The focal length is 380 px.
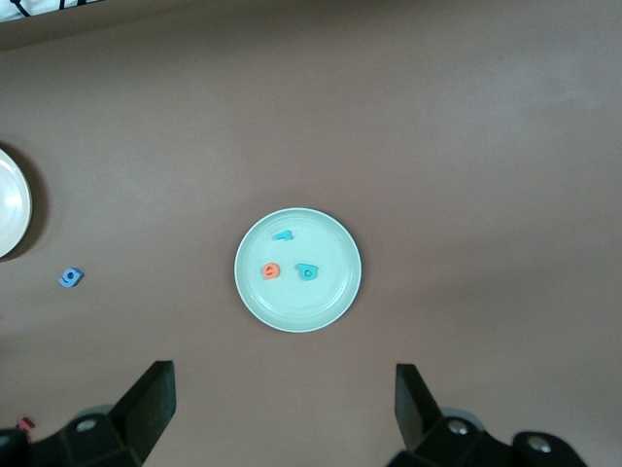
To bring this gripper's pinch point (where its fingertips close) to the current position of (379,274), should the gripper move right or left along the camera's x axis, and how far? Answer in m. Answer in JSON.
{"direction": "right", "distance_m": 0.120}

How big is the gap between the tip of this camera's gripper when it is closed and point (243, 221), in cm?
46.4

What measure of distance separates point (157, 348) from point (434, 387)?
1.556ft

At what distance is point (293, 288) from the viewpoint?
2.020 ft

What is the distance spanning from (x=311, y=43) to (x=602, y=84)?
0.467 meters

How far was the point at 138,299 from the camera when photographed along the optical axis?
61.9 cm

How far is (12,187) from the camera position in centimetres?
58.1

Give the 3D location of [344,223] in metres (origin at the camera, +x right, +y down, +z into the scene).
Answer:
(0.050, -0.019, 0.611)

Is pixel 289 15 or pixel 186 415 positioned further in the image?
pixel 186 415

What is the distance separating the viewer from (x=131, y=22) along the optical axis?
0.577 m

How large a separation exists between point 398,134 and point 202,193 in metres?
0.328

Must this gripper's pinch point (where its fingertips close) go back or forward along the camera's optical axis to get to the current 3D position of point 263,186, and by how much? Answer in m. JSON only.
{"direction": "forward", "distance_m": 0.440}

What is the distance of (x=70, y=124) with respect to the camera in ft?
1.938

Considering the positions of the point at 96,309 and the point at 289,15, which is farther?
the point at 96,309

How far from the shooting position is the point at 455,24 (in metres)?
0.583

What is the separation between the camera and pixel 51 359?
62.8 centimetres

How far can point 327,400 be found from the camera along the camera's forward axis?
641mm

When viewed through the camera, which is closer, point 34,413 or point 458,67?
point 458,67

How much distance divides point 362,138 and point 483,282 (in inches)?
12.27

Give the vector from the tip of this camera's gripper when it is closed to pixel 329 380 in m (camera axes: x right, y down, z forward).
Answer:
(0.039, 0.188, 0.474)

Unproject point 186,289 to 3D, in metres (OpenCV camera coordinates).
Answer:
(-0.210, 0.090, 0.619)

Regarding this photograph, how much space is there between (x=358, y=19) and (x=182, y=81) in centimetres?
29.1

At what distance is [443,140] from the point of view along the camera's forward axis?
0.600 m

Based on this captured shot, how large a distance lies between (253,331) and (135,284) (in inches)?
8.20

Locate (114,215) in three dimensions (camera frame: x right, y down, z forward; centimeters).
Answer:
(-32.3, -3.2, 60.6)
